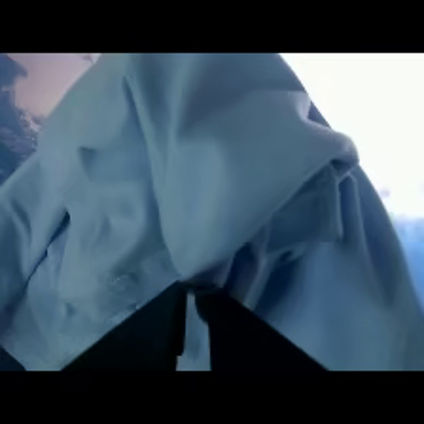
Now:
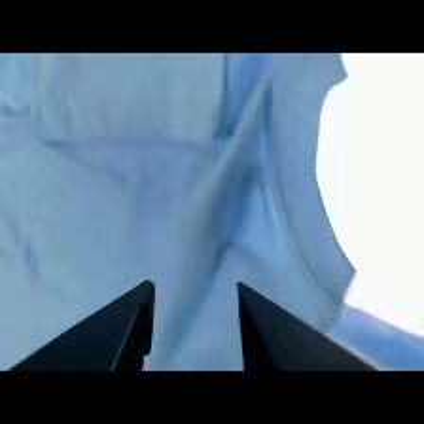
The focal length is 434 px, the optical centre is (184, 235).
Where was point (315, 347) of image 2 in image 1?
on the gripper
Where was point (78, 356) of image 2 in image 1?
on the gripper
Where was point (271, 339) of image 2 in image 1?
on the gripper
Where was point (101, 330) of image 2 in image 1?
on the gripper
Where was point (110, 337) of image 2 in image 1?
on the gripper
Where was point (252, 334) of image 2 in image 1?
on the gripper
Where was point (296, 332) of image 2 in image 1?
on the gripper
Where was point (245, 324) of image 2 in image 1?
on the gripper
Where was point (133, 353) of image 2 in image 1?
on the gripper
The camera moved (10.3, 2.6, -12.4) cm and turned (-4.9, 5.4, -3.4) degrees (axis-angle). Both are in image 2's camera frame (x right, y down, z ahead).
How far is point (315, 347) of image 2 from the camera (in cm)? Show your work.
Match in image 1: it moves with the camera, so can't triangulate
Depth by eye ≈ 10.9 cm
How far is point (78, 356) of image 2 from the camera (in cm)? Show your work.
Match in image 1: it moves with the camera, so can't triangulate
Depth by eye ≈ 10.3 cm
